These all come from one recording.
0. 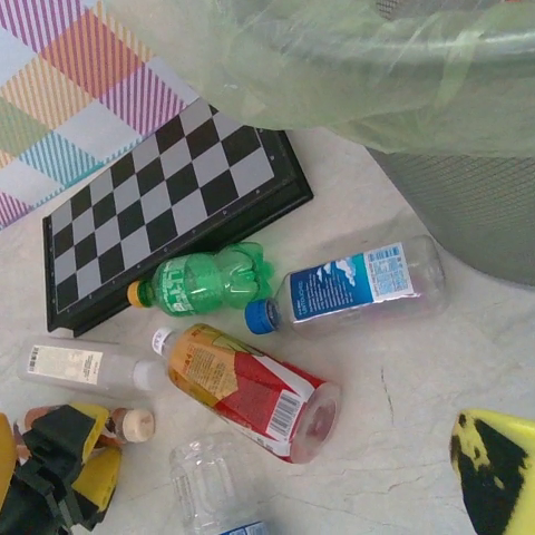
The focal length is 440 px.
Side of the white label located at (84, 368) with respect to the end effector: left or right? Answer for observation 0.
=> left
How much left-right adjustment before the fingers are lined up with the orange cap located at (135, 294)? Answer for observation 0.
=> left 9.8cm
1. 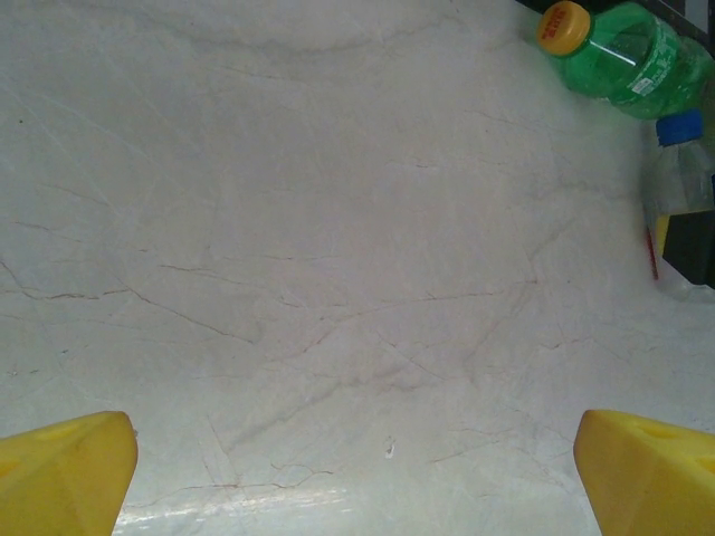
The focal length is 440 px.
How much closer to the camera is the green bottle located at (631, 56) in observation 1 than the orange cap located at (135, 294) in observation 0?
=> 18.0cm
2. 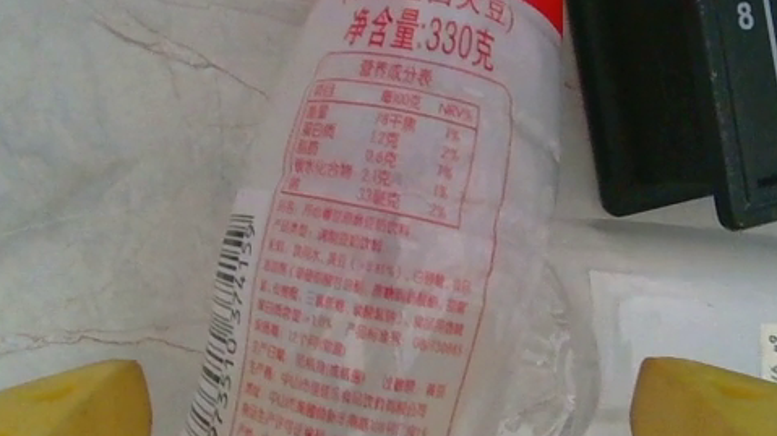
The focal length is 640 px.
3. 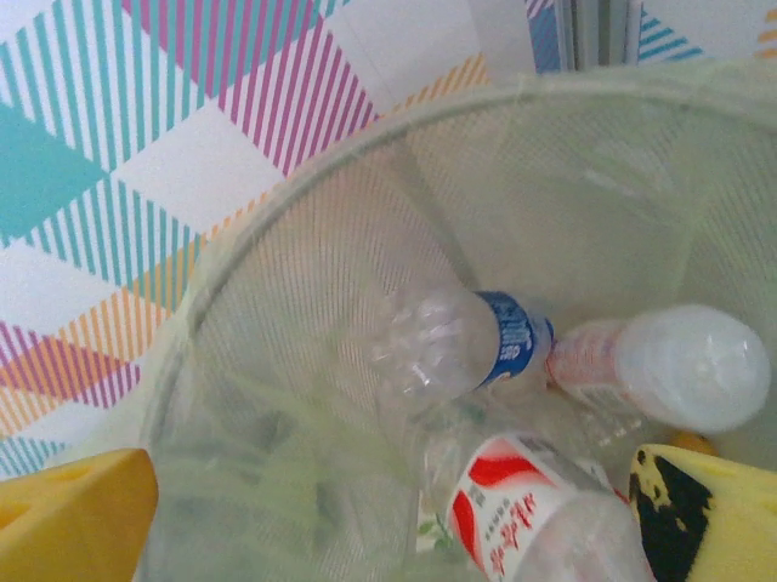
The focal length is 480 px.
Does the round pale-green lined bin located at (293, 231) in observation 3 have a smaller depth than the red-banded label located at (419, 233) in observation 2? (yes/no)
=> no
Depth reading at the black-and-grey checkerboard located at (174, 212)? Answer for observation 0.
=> 47.9cm
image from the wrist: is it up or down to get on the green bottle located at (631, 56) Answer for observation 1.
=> up
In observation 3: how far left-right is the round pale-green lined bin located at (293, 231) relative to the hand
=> left 4.2cm
